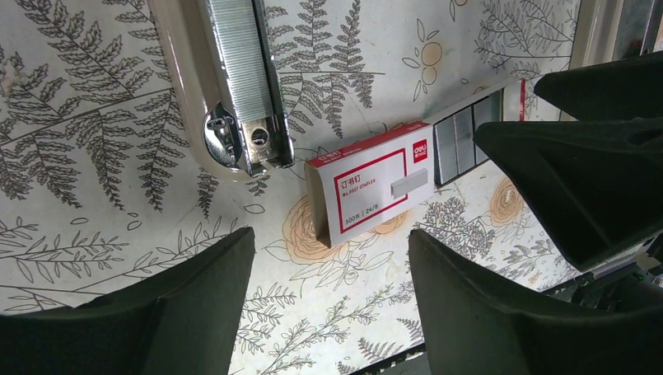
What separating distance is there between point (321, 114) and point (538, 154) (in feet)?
0.318

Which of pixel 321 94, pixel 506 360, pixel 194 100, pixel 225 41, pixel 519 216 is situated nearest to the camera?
pixel 506 360

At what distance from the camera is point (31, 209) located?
0.115 m

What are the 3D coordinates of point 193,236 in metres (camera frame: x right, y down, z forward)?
(-0.056, 0.020, 0.145)

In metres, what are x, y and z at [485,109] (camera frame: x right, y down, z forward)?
(0.082, -0.042, 0.187)

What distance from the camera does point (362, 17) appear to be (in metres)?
0.145

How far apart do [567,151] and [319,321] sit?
0.148 meters

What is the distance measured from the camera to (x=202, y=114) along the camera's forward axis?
4.85 inches

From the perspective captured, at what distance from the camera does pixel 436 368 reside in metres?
0.109

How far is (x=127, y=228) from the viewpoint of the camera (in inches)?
5.17

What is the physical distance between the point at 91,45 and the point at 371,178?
0.110m

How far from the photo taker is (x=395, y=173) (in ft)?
0.538

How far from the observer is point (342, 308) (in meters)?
0.202

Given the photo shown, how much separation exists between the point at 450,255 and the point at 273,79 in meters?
0.075

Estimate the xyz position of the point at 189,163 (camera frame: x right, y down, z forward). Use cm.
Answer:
(-5.3, -0.9, 13.4)

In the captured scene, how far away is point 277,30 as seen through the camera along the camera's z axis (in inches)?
5.17

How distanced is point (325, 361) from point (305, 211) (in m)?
0.105

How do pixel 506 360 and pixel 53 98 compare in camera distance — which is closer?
pixel 506 360

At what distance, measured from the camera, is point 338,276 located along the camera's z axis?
191mm

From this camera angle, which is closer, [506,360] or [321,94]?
[506,360]

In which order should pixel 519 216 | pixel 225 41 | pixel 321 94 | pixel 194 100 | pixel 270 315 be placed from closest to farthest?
pixel 225 41, pixel 194 100, pixel 321 94, pixel 270 315, pixel 519 216

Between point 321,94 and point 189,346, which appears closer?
point 189,346

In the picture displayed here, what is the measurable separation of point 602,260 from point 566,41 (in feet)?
0.470
